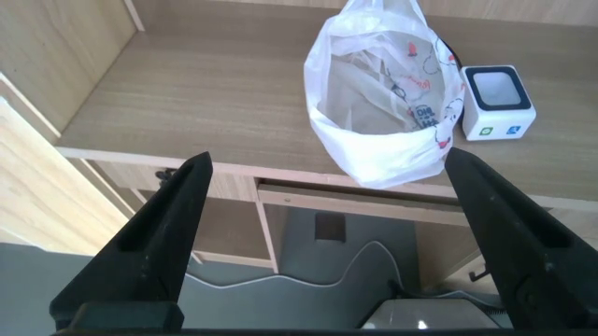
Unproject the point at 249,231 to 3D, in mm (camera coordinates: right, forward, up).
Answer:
(-164, 1028, -192)

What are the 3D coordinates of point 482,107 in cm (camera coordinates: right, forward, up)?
(27.9, 46.4, 10.2)

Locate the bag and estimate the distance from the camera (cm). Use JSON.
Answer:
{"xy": [388, 103], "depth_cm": 53.4}

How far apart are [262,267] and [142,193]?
54.4 centimetres

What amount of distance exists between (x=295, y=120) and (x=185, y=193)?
0.424m

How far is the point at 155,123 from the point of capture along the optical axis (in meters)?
0.509

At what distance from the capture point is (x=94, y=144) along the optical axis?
48.5 cm

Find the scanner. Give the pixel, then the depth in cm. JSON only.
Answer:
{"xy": [498, 101], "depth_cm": 47.1}

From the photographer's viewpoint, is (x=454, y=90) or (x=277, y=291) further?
(x=277, y=291)

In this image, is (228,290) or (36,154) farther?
(228,290)

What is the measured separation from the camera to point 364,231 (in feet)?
3.803

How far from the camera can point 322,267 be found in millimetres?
1083

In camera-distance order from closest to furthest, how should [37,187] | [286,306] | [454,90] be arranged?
[454,90] → [37,187] → [286,306]

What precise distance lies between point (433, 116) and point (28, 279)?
1.461m

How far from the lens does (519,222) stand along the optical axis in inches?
3.48

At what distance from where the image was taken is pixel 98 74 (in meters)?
0.565

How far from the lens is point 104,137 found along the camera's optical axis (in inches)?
19.39

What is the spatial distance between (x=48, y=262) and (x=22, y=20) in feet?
3.590

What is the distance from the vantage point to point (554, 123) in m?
0.526
